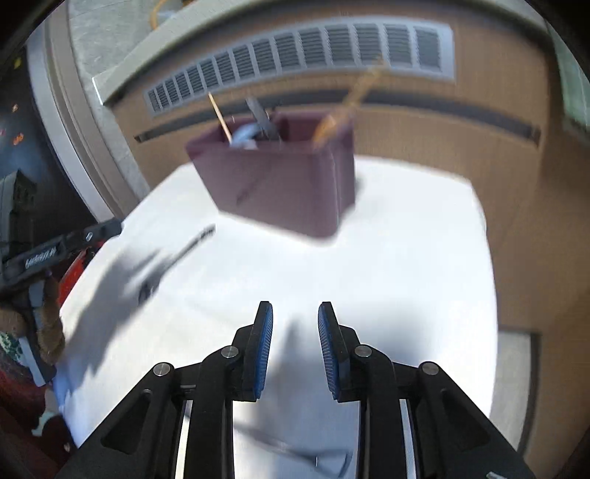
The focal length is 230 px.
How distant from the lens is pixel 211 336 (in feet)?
0.58

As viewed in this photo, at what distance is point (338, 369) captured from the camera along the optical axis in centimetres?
7.1

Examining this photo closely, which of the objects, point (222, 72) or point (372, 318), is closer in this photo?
point (372, 318)

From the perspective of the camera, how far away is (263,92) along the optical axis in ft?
0.95

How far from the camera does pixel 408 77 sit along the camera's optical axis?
19.4 centimetres

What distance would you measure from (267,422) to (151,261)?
0.24 m

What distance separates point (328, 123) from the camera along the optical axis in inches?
6.89

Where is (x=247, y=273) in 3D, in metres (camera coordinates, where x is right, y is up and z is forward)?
(-0.044, -0.023, 0.218)

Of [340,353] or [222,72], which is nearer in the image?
[340,353]

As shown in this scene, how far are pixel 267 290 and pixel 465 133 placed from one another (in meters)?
0.32

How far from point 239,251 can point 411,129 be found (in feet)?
0.90

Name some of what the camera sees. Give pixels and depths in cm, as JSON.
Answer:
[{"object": "spoon", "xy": [177, 254], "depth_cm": 26.0}, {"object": "holder", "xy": [280, 184], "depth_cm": 19.1}]

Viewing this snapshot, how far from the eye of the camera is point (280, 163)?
17.1cm

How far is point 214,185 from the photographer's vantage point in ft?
0.83

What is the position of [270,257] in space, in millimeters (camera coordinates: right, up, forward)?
(-23, -7, 226)

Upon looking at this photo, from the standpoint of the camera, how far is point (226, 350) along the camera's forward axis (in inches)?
3.01

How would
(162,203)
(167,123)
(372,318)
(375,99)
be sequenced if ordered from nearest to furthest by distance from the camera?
(372,318) < (375,99) < (162,203) < (167,123)

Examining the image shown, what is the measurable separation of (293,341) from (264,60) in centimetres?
35.9
